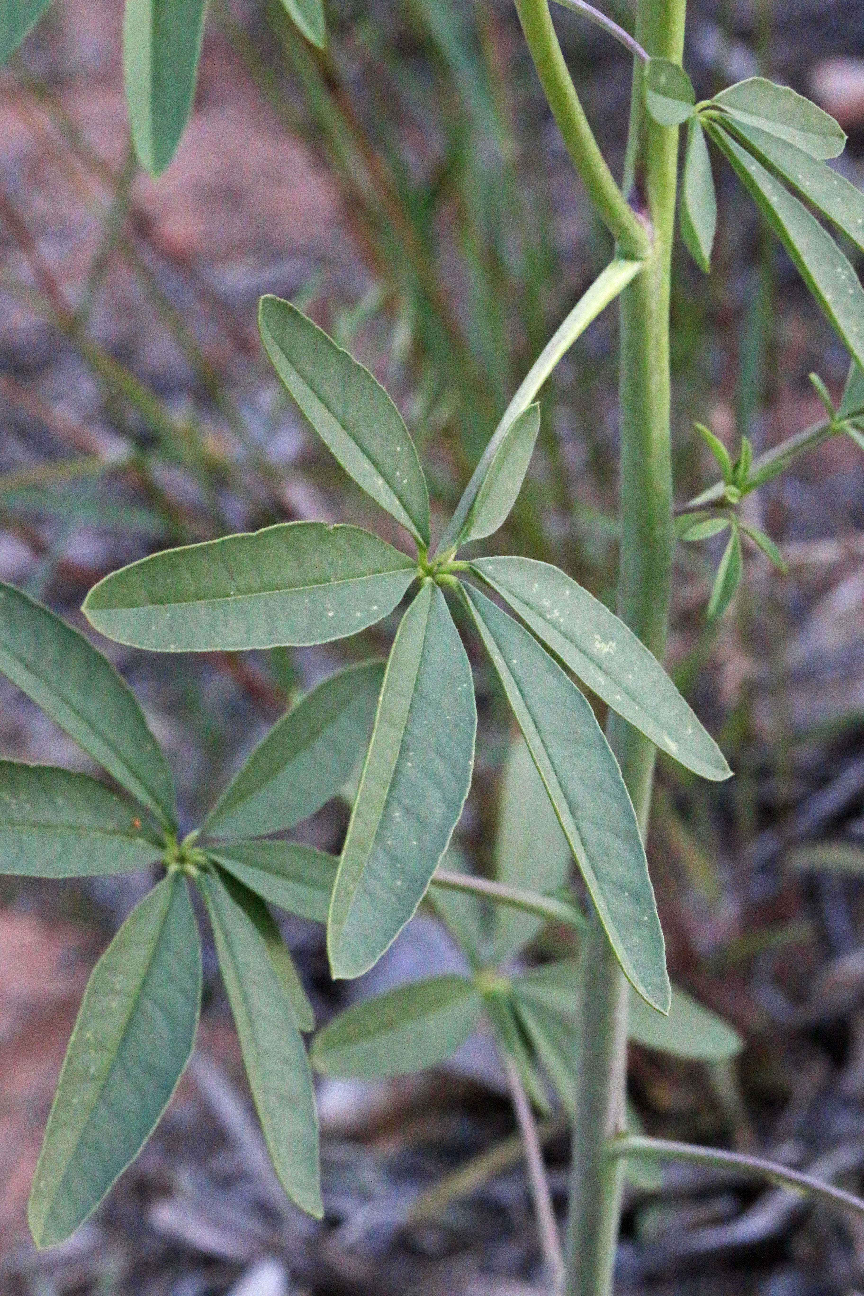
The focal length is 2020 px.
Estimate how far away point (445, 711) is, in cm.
22.2
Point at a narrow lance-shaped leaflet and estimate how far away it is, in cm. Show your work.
Location: (582, 792)
Opposite edges: (469, 586), (667, 1006)
Span in the image = sqrt((667 - 469)^2 + (1006 - 586)^2) = 464 px
Real span ≈ 5.0 cm
Depth = focal length * real span / span in the image = 2020 * 5.0 / 464 = 21.8 cm
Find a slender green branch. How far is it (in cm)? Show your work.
Location: (539, 376)
Opposite edges: (433, 560), (619, 257)
Span in the image = sqrt((619 - 433)^2 + (560 - 257)^2) = 356 px
Real span ≈ 4.1 cm
Depth = focal length * real span / span in the image = 2020 * 4.1 / 356 = 23.3 cm
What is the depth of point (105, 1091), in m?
0.242
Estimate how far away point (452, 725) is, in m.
0.222
